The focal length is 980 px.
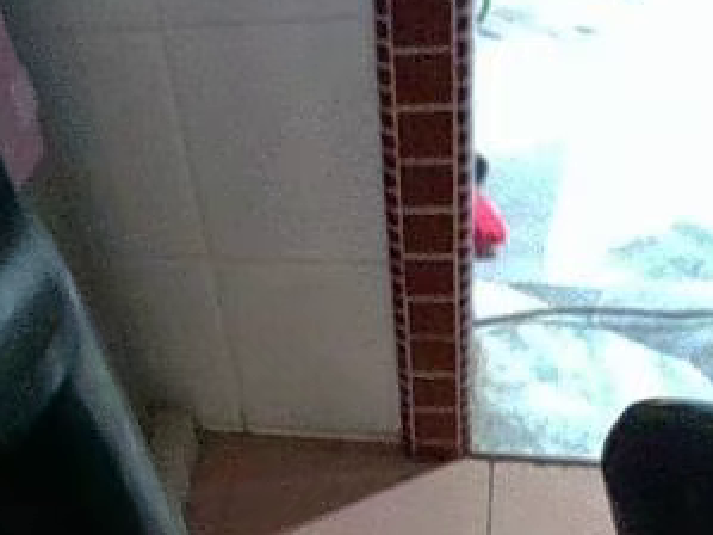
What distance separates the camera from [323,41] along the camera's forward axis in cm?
81.8

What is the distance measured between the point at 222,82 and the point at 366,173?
0.149 meters

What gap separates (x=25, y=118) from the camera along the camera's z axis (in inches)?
29.33

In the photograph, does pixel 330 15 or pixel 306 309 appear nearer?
pixel 330 15

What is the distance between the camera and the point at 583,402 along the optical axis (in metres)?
1.104

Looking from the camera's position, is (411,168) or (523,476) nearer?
(411,168)

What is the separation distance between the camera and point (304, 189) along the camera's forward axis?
0.903 meters

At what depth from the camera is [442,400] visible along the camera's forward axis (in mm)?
1021

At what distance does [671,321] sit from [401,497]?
409 millimetres

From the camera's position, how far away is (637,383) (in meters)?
1.121

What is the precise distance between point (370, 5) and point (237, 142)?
0.579ft

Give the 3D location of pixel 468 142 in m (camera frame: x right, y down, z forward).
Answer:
(0.093, -0.105, 0.850)

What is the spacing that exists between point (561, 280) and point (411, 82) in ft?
1.737

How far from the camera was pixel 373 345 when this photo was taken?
100.1 centimetres

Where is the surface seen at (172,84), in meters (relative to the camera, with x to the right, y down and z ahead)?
(-0.163, -0.161, 0.863)

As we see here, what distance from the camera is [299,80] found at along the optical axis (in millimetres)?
842

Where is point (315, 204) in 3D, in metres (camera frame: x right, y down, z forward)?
(-0.039, -0.058, 0.912)

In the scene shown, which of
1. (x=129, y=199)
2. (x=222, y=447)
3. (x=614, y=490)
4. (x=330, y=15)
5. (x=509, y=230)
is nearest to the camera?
(x=614, y=490)

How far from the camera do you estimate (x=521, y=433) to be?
1.076 meters

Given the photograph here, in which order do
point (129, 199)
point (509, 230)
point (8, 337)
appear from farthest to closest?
point (509, 230)
point (129, 199)
point (8, 337)

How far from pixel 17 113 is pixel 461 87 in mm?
354

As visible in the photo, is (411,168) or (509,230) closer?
(411,168)
